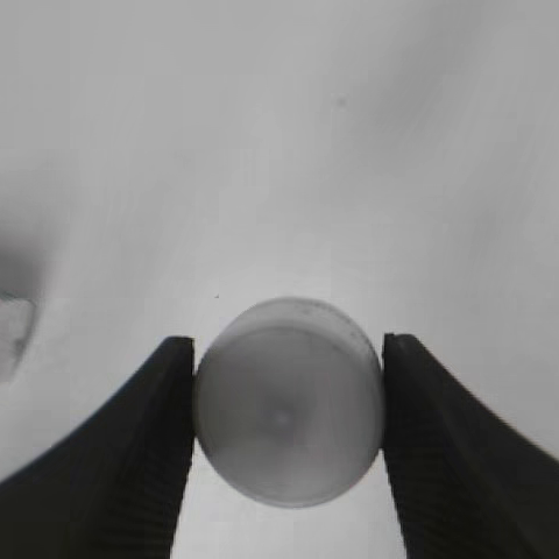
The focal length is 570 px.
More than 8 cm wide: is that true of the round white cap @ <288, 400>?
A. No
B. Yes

A.

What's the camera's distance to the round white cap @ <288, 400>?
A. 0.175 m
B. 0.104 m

B.

